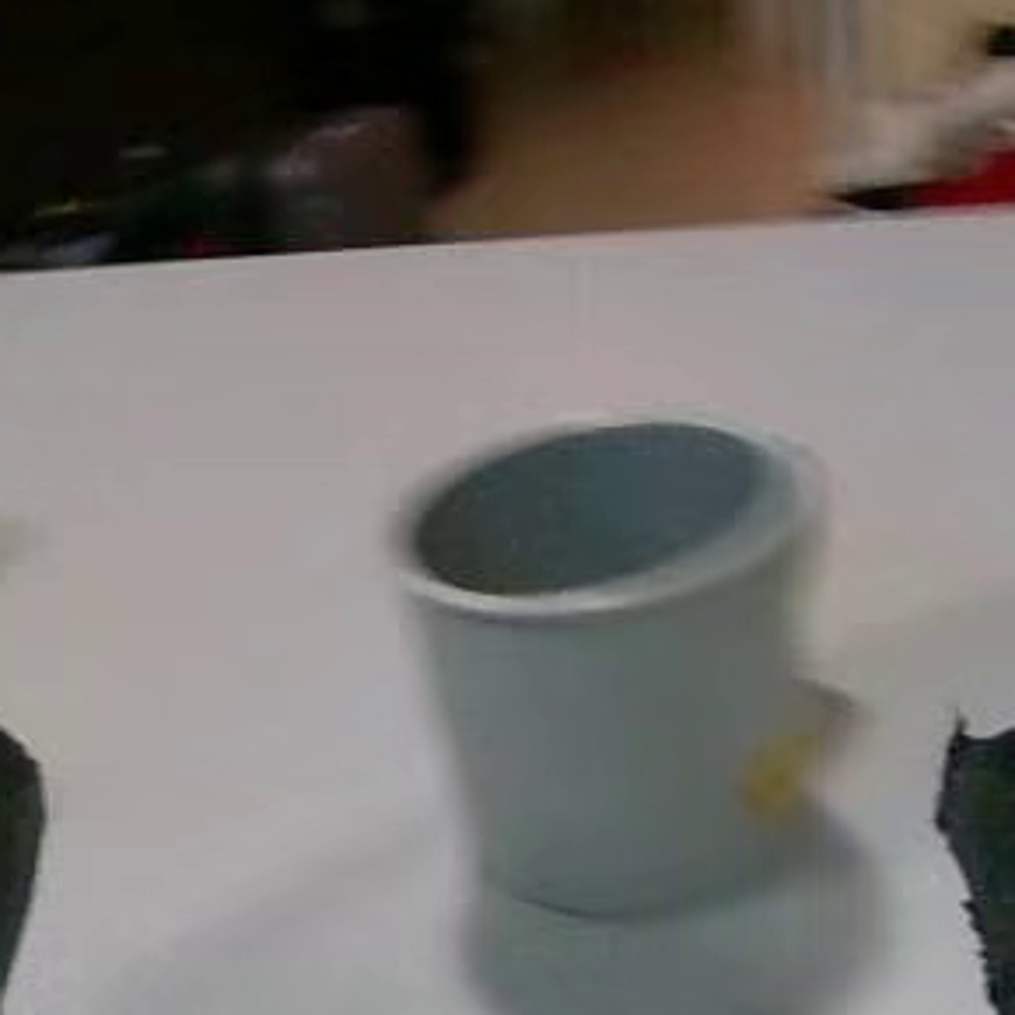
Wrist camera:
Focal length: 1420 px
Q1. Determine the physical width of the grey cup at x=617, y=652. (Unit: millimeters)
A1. about 75 mm

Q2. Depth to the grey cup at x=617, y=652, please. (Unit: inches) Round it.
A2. about 10 in

